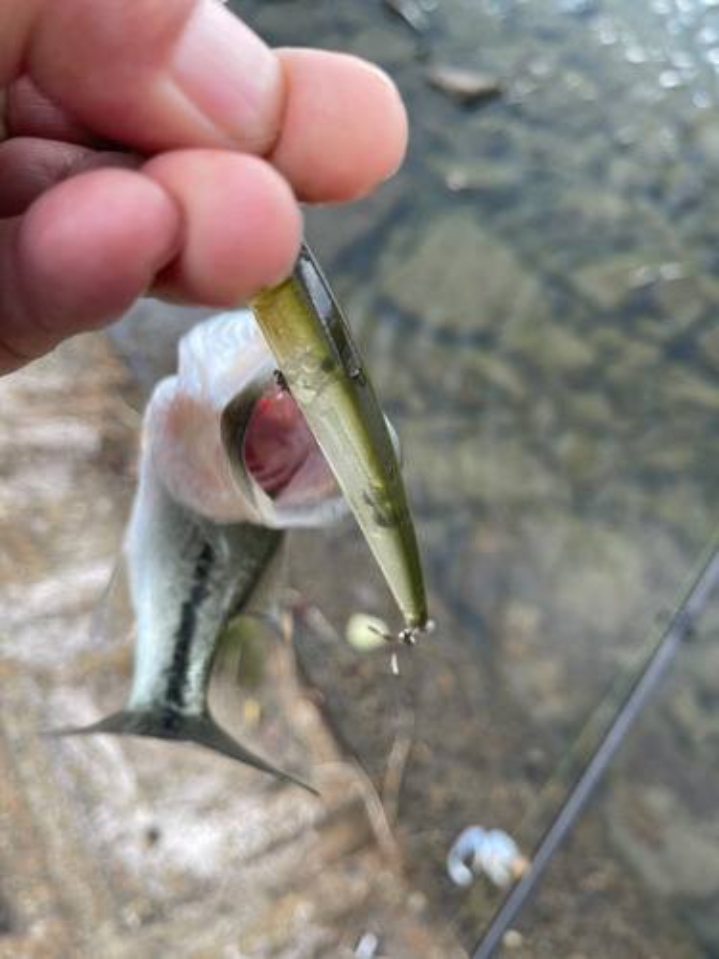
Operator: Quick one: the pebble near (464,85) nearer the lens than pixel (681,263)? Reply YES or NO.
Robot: NO
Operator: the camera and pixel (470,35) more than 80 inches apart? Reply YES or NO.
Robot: NO
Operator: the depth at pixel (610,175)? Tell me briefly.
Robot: The range from the camera to pixel (610,175) is 127.8 centimeters.
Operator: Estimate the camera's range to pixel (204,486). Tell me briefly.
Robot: The camera is separated from pixel (204,486) by 58.5 centimeters.
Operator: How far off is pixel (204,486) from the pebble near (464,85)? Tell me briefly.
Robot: The distance from the pebble near (464,85) to pixel (204,486) is 101.3 centimeters.
